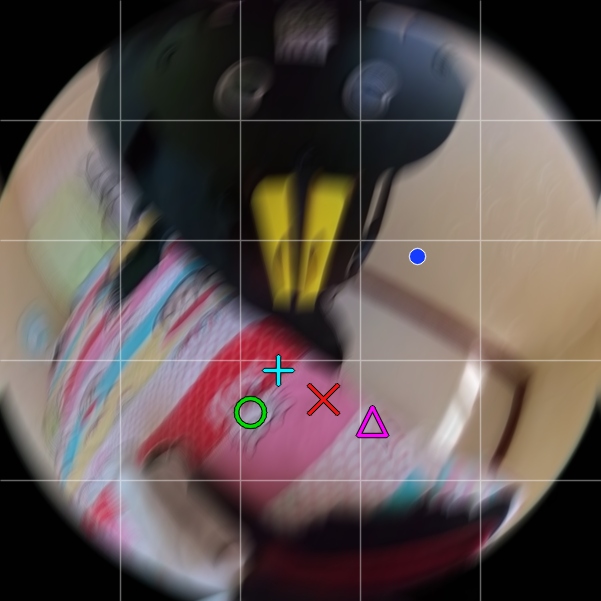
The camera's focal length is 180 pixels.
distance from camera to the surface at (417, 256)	70.2cm
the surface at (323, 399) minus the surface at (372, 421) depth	3.8cm
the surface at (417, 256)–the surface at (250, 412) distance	85.8cm
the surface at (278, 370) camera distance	25.7cm
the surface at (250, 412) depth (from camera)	21.4cm
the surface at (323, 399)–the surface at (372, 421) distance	7.4cm
